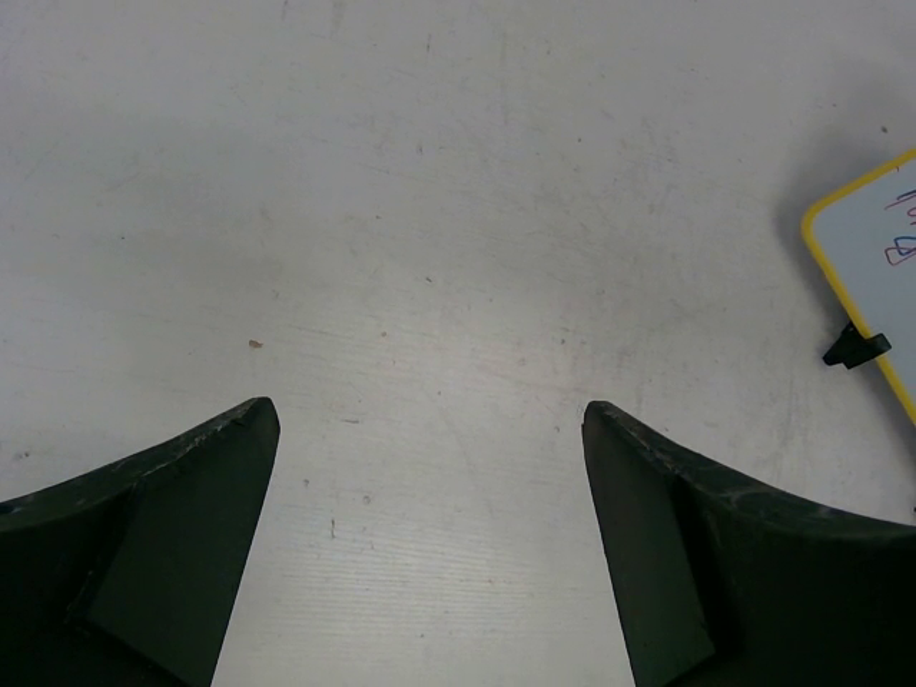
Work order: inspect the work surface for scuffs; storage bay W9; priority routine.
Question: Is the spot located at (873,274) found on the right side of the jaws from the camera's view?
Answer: Yes.

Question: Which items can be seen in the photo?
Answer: Two gripper fingers, a whiteboard with a yellow border, a black clip-like piece, and a pale scuffed surface

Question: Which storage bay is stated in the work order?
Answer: The work order states storage bay W9.

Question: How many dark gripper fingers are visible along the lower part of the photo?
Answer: There are two dark gripper fingers visible.

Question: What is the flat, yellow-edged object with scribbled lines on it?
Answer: A small whiteboard

